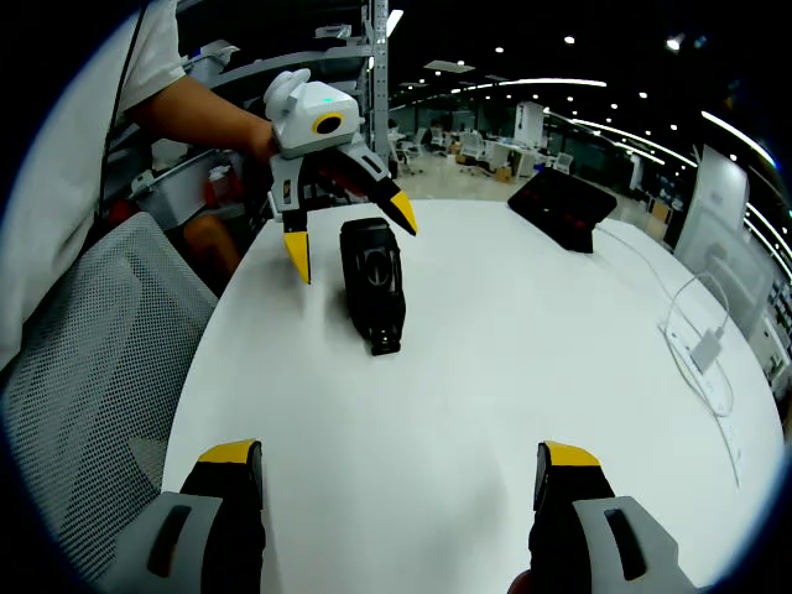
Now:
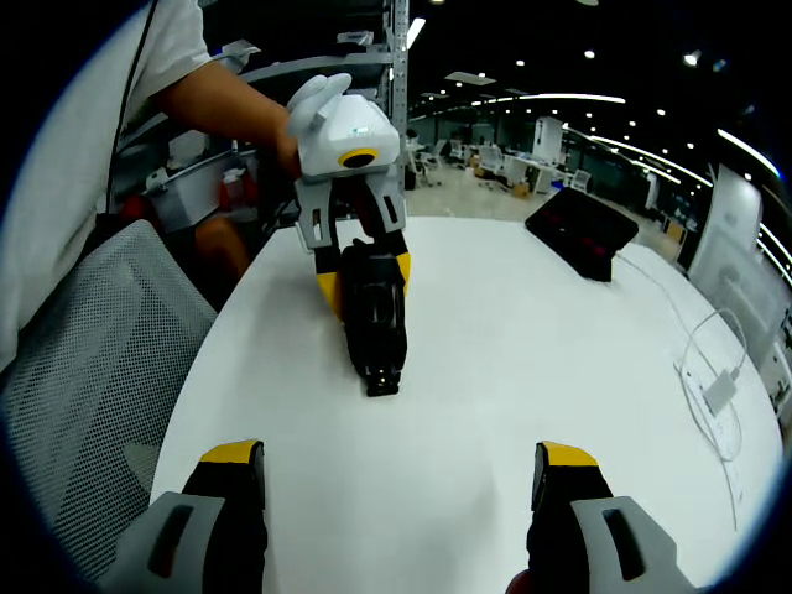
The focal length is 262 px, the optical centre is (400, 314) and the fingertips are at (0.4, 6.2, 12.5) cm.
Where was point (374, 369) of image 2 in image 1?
[376, 330]
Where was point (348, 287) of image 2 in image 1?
[348, 258]
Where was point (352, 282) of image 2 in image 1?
[353, 255]
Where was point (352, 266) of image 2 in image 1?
[351, 238]
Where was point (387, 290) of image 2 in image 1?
[386, 255]
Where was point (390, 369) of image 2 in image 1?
[391, 329]
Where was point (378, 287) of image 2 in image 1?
[377, 253]
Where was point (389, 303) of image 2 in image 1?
[388, 267]
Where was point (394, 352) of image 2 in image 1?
[394, 312]
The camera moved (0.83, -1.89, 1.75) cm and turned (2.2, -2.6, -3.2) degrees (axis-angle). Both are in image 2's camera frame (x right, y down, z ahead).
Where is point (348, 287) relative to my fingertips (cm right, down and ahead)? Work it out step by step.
Match in image 1: (348, 258)
Lens distortion: small
With the camera's turn undone = (348, 258) rotated by (-2.2, 2.6, 3.2) degrees = (363, 266)
Disparity in y = 266 - 287 = -21 px
Pixels from centre = 266 - 314 = -48 px
Depth = (focal length × move down - pixels from centre × move ahead) / disparity = (262 × (-1.89) - (-48) × 1.75) / (-21) = (-495.18 - (-84)) / (-21) = -411.18 / (-21) = 19.6 cm
Right of the camera = (x - centre x) × depth / focal length = (348 - 400) × 19.6 / 262 = -3.9 cm
Down from the camera = (y - centre y) × depth / focal length = (287 - 314) × 19.6 / 262 = -2.0 cm
Offset = (right, down, depth) - fingertips = (-3.9, -2.0, 19.6) - (0.4, 6.2, 12.5) = (-4.3, -8.2, 7.1) cm
If I closed now, would that point be between the fingertips? no
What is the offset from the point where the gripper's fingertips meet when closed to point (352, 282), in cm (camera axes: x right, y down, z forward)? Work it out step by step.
Match in image 1: (353, 255)
Lens distortion: too large to triangulate
Depth ≈ 18.8 cm
Right of the camera = (x - centre x) × depth / focal length = (352 - 400) × 18.8 / 262 = -3.4 cm
Down from the camera = (y - centre y) × depth / focal length = (282 - 314) × 18.8 / 262 = -2.3 cm
Offset = (right, down, depth) - fingertips = (-3.4, -2.3, 18.8) - (0.4, 6.2, 12.5) = (-3.8, -8.5, 6.3) cm
If I closed now, would that point be between the fingertips? no
